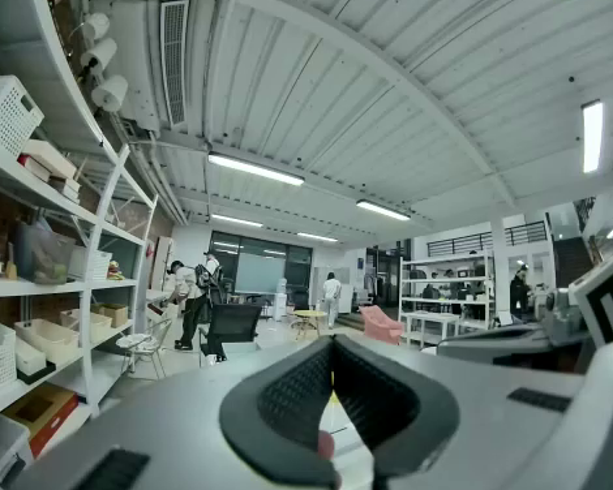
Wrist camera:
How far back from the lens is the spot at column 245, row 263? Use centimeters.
542cm or so.
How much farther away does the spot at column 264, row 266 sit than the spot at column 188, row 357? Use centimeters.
Just about 305cm.
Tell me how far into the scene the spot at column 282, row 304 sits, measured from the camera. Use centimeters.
574cm, roughly.
